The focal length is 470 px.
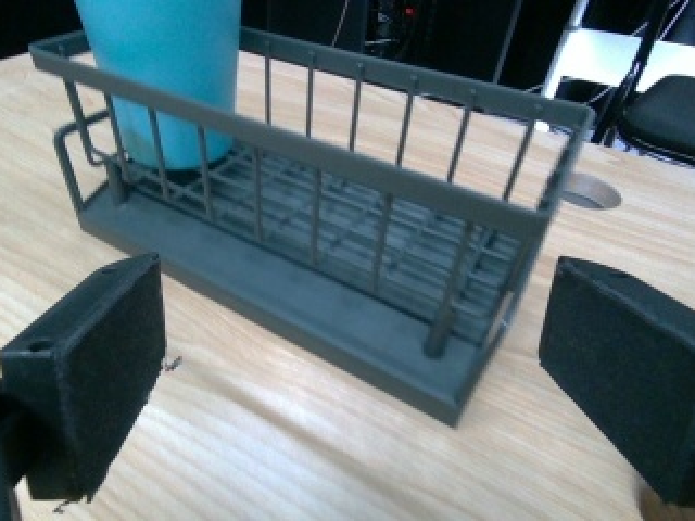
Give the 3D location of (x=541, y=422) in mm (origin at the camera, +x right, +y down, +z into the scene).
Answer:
(80, 67, 202)

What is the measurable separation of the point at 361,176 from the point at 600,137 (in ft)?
3.284

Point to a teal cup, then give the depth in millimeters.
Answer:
[166,66], 197 millimeters

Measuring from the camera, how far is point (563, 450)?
0.193 m

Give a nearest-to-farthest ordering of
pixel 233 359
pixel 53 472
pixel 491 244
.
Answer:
pixel 53 472 → pixel 233 359 → pixel 491 244

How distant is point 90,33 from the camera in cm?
19.4

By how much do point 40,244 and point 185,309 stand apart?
0.338ft

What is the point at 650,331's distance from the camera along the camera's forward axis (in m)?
0.073

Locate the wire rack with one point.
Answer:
(324, 233)

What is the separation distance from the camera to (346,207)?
0.242 m

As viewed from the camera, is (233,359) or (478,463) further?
(233,359)

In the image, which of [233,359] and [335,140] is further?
[335,140]

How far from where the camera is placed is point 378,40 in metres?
1.748

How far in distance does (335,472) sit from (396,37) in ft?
6.231

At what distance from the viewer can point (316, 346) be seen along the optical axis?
0.694ft

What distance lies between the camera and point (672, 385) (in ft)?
0.231

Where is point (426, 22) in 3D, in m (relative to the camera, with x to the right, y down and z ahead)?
(0.314, -0.957, 1.924)

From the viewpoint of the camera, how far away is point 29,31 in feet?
3.521

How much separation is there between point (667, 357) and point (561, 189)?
85 millimetres
